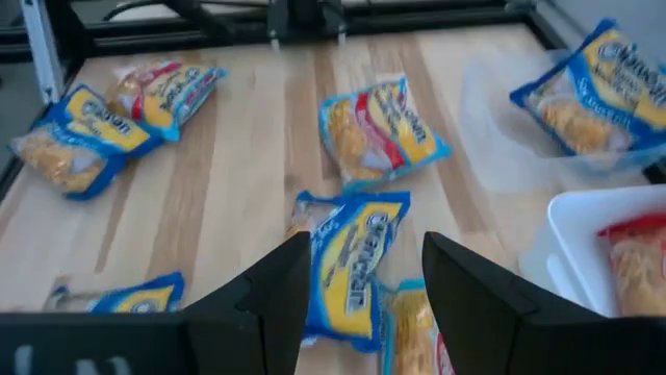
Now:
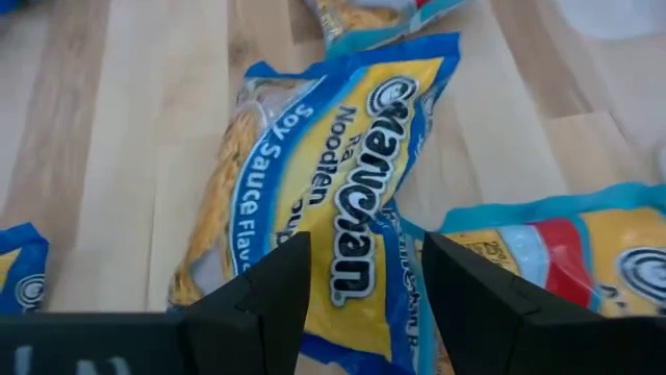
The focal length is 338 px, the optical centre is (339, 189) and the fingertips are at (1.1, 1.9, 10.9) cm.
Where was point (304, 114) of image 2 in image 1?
[334, 225]
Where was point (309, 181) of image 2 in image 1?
[337, 258]
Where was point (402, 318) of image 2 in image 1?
[377, 321]
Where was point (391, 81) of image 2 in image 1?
[377, 213]
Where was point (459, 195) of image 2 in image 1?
[410, 272]
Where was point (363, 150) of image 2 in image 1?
[363, 245]
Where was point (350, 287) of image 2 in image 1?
[355, 302]
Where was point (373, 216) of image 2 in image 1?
[367, 273]
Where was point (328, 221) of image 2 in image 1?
[346, 275]
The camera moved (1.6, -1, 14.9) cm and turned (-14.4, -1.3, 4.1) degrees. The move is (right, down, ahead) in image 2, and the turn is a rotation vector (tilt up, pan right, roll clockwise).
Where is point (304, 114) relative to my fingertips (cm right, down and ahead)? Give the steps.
In image 1: (334, 225)
Lens distortion: small
Without the rotation = (334, 225) rotated by (14.4, 1.3, -4.1) degrees = (341, 140)
Parallax in x = 341 - 304 = 37 px
Pixels from centre = 341 - 339 = 2 px
Depth = (focal length * move right - pixels from centre * move ahead) / parallax = (338 * 1.6 - 2 * 14.9) / 37 = (540.8 - 29.8) / 37 = 511 / 37 = 13.8 cm
Right of the camera = (x - centre x) * depth / focal length = (304 - 339) * 13.8 / 338 = -1.4 cm
Down from the camera = (y - centre y) * depth / focal length = (114 - 189) * 13.8 / 338 = -3.1 cm
From the fingertips = (right, down, depth) - fingertips = (-1.4, -3.1, 13.8) - (1.1, 1.9, 10.9) = (-2.5, -5.0, 2.9) cm
Between the fingers? no
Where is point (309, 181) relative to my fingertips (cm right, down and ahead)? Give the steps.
In image 1: (337, 258)
Lens distortion: small
Without the rotation = (337, 258) rotated by (14.4, 1.3, -4.1) degrees = (346, 172)
Parallax in x = 346 - 309 = 37 px
Pixels from centre = 346 - 339 = 7 px
Depth = (focal length * move right - pixels from centre * move ahead) / parallax = (338 * 1.6 - 7 * 14.9) / 37 = (540.8 - 104.3) / 37 = 436.5 / 37 = 11.8 cm
Right of the camera = (x - centre x) * depth / focal length = (309 - 339) * 11.8 / 338 = -1.0 cm
Down from the camera = (y - centre y) * depth / focal length = (181 - 189) * 11.8 / 338 = -0.3 cm
From the fingertips = (right, down, depth) - fingertips = (-1.0, -0.3, 11.8) - (1.1, 1.9, 10.9) = (-2.1, -2.2, 0.9) cm
Between the fingers? no
